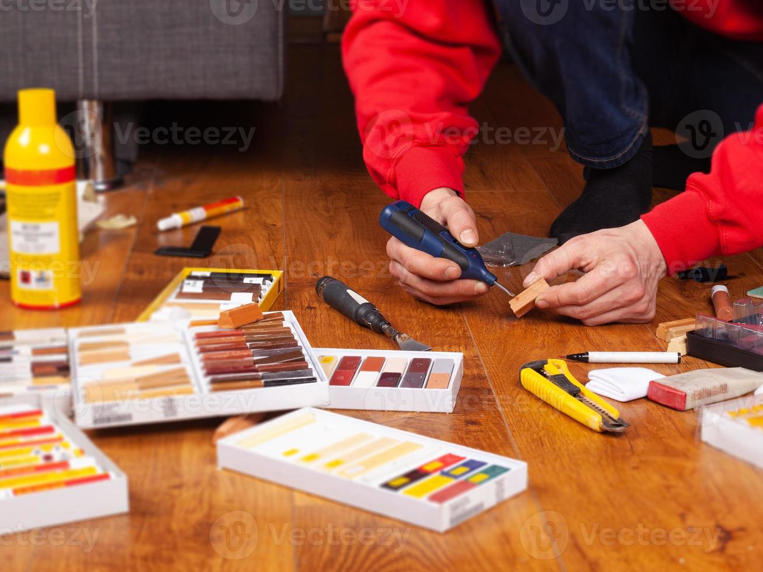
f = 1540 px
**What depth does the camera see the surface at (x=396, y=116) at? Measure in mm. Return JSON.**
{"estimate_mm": 1368}

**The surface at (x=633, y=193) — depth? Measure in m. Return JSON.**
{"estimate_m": 1.482}

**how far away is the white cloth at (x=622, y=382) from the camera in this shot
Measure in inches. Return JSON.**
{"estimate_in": 44.7}

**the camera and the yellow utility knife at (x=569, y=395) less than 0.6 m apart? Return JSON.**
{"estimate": false}

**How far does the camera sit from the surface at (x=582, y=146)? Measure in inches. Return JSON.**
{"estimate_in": 59.2}

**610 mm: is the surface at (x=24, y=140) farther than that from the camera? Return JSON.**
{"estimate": true}

